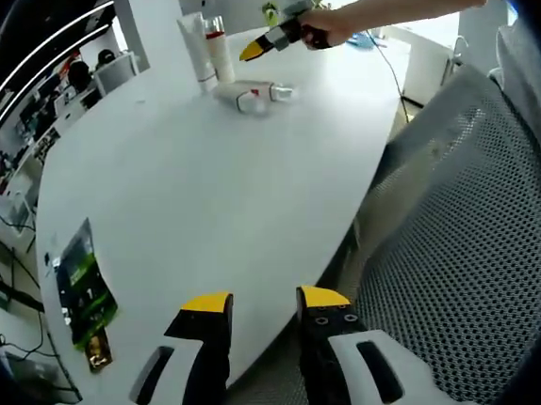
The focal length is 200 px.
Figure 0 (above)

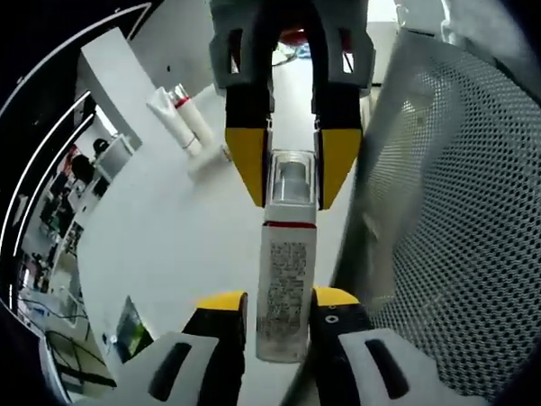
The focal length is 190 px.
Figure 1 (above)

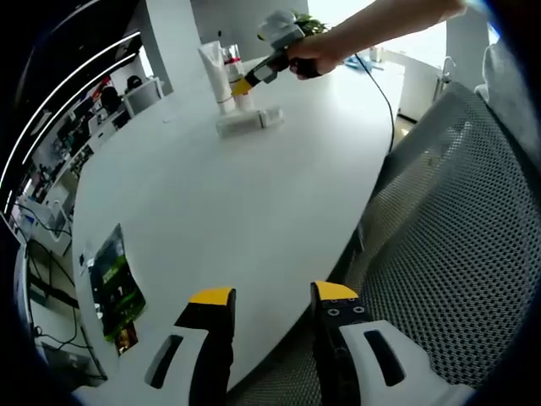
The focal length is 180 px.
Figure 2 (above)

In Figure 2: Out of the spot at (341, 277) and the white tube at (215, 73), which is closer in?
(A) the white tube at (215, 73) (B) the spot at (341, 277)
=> B
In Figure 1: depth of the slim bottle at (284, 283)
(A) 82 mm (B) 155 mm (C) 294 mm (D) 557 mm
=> A
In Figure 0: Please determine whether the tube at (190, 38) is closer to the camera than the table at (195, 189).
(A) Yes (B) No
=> B
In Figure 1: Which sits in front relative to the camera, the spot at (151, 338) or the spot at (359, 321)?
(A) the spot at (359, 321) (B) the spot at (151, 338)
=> A
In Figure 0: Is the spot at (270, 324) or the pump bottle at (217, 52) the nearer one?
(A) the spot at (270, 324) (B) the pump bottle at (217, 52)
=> A
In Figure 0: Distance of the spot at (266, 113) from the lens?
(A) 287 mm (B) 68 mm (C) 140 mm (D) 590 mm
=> A
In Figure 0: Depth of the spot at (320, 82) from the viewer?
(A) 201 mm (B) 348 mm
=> B
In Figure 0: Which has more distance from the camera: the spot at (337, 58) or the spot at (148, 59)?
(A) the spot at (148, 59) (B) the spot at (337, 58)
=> A
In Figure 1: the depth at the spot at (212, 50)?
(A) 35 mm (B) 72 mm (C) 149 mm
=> B
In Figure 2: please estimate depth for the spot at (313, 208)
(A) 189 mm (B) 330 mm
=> A
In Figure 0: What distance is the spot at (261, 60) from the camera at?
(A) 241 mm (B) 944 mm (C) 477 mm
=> C
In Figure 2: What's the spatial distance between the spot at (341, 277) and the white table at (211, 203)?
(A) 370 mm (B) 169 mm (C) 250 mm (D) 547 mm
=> B
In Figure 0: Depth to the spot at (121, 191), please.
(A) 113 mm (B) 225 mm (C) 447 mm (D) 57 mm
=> B
